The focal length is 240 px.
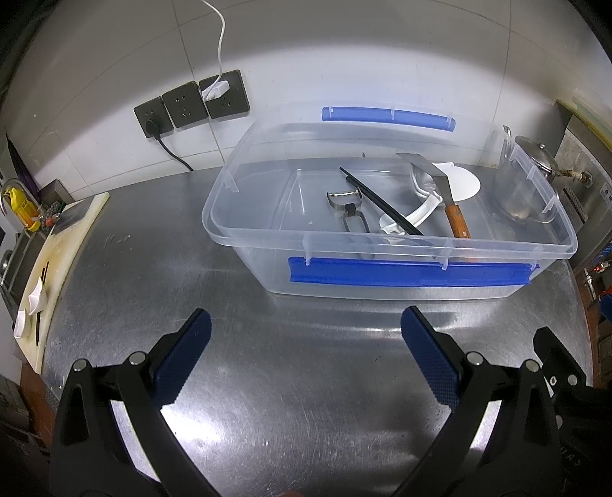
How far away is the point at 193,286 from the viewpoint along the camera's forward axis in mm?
320

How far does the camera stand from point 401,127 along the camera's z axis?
386 millimetres

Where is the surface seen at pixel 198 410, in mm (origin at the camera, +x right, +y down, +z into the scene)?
(-128, 191, 214)

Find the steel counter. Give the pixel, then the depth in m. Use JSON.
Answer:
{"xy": [268, 382], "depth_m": 0.234}

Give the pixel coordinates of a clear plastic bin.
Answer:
(245,214)

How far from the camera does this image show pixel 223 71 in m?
0.324

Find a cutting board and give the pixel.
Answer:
(57, 260)

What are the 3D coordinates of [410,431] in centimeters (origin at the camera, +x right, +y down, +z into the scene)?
(11.3, 19.3, 17.9)

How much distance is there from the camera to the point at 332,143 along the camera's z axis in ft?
1.435

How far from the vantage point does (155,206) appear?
46.0 cm

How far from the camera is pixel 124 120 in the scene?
0.398 m

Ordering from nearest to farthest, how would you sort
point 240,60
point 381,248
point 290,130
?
1. point 381,248
2. point 240,60
3. point 290,130

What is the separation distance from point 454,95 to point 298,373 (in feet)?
1.714

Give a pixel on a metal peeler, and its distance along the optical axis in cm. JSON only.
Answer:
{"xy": [350, 212], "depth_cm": 36.4}

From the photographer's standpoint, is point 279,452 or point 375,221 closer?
point 279,452

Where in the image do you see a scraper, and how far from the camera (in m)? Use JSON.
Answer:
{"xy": [446, 195], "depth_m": 0.302}

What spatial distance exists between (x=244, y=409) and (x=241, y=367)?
2.01 inches

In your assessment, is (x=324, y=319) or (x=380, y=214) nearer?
(x=324, y=319)

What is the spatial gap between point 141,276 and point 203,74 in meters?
0.400

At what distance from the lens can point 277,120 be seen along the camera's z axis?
1.320ft

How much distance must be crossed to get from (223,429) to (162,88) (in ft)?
2.008

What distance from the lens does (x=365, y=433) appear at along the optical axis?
0.613 feet

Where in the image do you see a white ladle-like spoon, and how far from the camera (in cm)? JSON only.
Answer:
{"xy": [425, 208], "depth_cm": 31.6}
